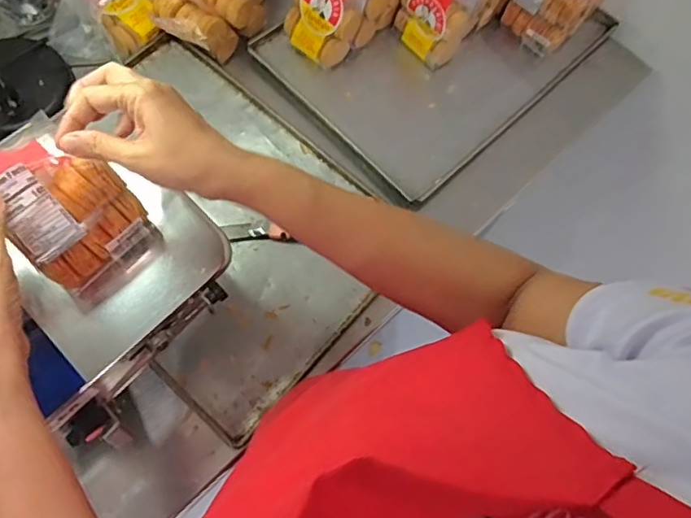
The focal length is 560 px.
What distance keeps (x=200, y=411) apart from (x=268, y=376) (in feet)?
0.257

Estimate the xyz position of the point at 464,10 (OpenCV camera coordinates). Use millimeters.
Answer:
(147, -311, 685)

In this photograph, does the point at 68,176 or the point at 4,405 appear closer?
the point at 4,405

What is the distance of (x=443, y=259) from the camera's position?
0.390 meters

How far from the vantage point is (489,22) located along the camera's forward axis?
0.775 m

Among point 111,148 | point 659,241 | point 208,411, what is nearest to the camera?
point 111,148

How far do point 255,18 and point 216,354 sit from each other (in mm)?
442

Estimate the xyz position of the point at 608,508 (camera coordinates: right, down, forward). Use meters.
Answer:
(0.086, 0.082, 0.194)

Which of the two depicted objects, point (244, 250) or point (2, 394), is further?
point (244, 250)

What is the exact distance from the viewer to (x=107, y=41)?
0.663 metres

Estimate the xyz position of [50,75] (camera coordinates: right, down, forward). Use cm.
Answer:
(-37.7, -23.5, 68.3)

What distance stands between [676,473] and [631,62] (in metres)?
0.724

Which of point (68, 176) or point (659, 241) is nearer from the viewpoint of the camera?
point (68, 176)

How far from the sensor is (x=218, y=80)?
708 mm

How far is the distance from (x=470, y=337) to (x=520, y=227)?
2.696ft

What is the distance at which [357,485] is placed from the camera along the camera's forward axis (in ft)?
0.689

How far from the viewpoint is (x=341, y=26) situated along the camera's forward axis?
68.0 centimetres

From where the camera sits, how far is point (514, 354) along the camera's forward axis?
27.9cm

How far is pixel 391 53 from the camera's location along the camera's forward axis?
761mm

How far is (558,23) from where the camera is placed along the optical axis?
719 millimetres

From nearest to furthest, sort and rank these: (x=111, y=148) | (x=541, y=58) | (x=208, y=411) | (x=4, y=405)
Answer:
1. (x=4, y=405)
2. (x=111, y=148)
3. (x=208, y=411)
4. (x=541, y=58)

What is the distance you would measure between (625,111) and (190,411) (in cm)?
72.3

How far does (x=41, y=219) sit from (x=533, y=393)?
13.00 inches
